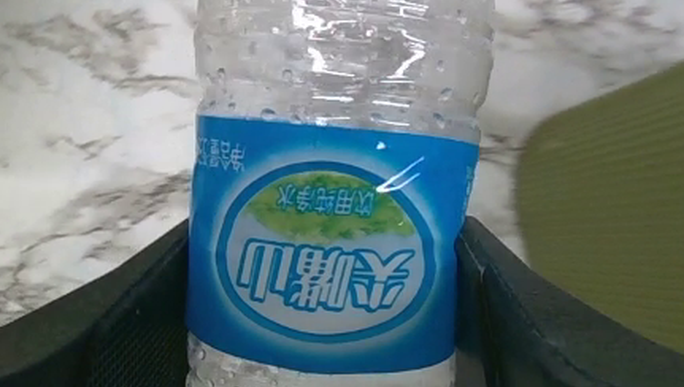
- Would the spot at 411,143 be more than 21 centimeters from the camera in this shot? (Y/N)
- N
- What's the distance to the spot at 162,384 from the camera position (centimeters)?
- That's 11 centimeters.
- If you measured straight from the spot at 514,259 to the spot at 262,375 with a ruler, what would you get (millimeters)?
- Estimated: 46 millimeters.
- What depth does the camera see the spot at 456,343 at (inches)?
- The camera is 5 inches from the spot at 456,343.
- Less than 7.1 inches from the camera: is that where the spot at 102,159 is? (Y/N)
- N
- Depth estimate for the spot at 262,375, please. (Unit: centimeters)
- 11 centimeters, roughly.
